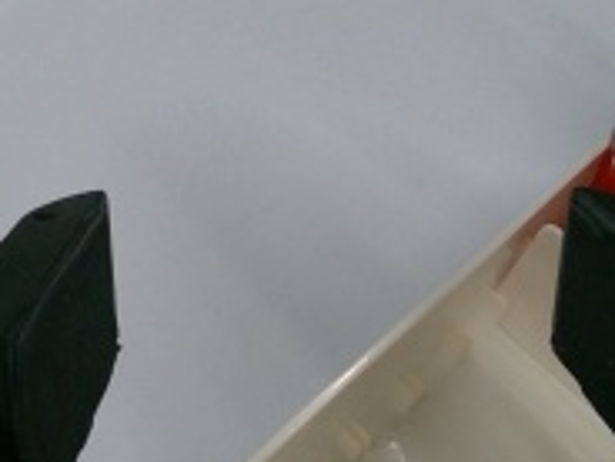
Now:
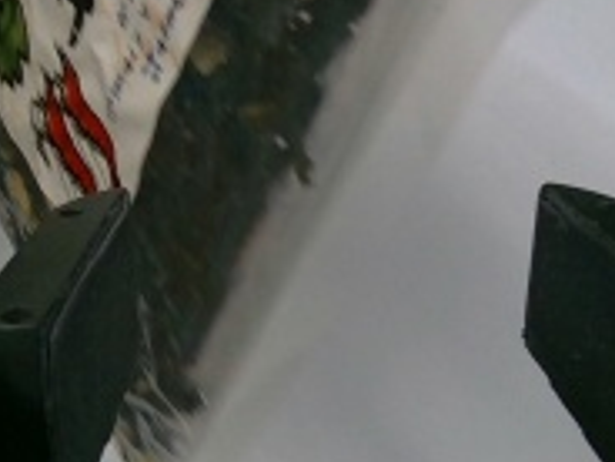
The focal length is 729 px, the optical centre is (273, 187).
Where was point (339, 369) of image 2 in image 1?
out of view
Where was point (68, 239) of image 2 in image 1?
on the gripper
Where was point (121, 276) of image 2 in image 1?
on the gripper
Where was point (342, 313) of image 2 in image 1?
out of view
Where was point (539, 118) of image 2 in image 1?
out of view
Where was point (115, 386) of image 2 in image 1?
on the gripper
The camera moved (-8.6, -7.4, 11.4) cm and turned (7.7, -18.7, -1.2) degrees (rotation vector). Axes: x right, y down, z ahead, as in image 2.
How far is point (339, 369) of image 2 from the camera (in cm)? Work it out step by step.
In image 1: out of view, so can't triangulate
Estimated depth ≈ 25.4 cm
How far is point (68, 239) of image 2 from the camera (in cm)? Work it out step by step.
In image 1: it moves with the camera, so can't triangulate
Estimated depth ≈ 8.8 cm
